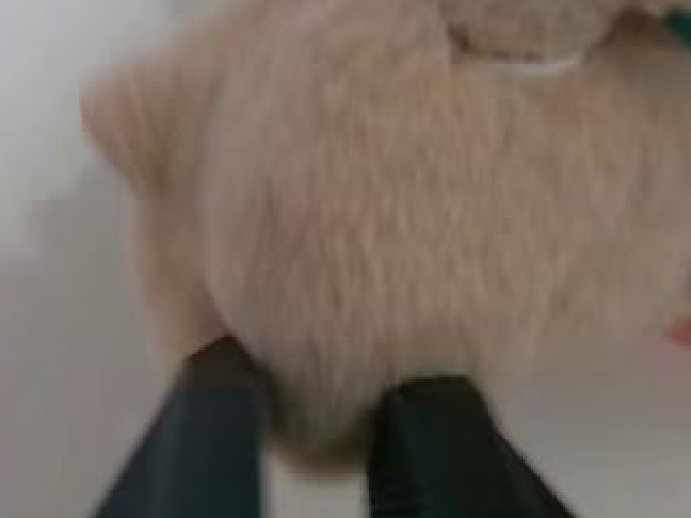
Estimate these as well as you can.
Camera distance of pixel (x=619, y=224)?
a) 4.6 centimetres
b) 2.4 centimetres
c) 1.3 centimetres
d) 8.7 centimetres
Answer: d
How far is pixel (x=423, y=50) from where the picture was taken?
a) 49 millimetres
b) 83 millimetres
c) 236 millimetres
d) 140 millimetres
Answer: b
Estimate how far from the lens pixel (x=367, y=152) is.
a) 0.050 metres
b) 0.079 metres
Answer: b
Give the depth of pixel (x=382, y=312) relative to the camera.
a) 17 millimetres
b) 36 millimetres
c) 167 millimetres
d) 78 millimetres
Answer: d
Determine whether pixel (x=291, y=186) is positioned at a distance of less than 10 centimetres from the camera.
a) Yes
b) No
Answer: a
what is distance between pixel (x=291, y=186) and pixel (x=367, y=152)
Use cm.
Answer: 0.8 centimetres
